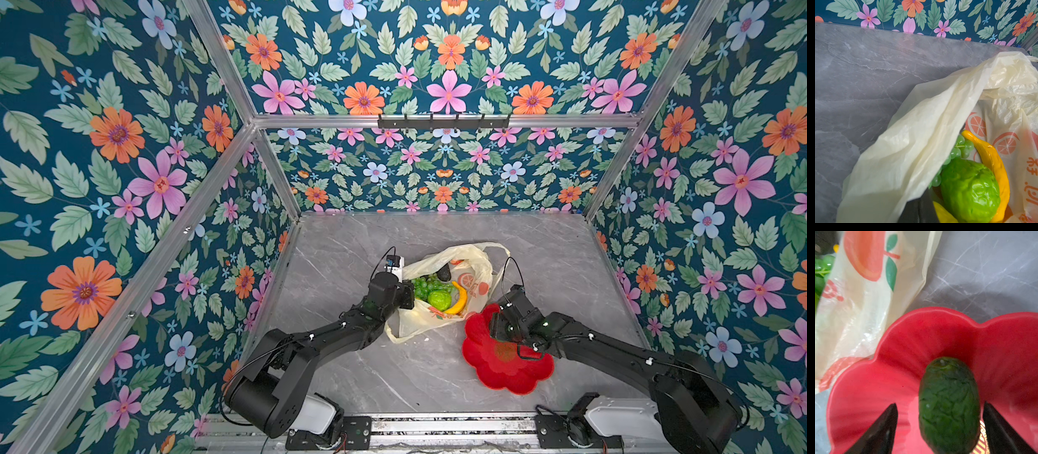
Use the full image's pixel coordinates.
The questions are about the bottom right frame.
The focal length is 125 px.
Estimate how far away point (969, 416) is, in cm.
8.1
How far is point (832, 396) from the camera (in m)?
0.110
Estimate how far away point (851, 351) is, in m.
0.105
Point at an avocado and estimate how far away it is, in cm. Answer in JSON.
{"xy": [948, 404], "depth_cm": 8.1}
